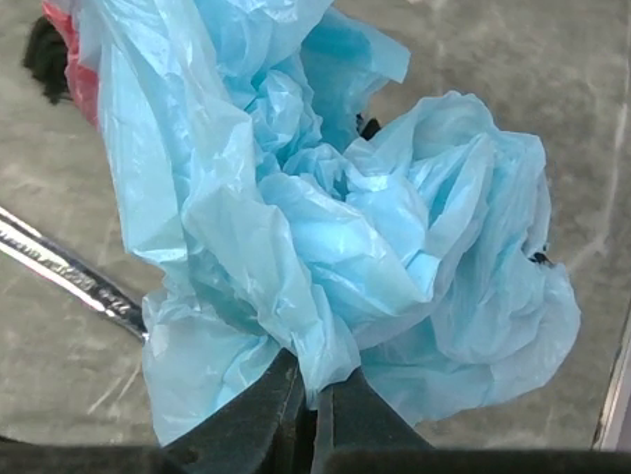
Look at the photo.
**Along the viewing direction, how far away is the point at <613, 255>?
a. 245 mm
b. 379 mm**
b. 379 mm

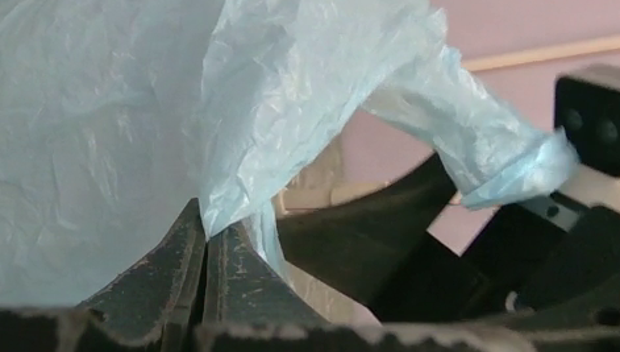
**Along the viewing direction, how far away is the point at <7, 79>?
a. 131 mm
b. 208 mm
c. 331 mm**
b. 208 mm

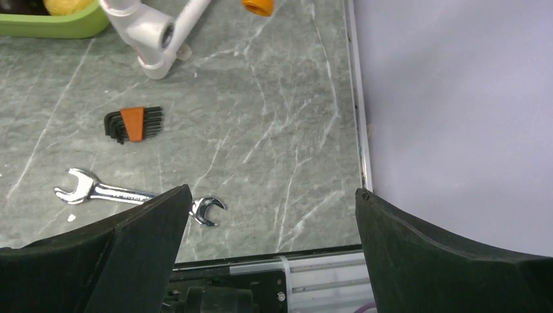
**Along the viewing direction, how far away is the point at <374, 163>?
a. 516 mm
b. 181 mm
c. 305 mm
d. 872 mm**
a. 516 mm

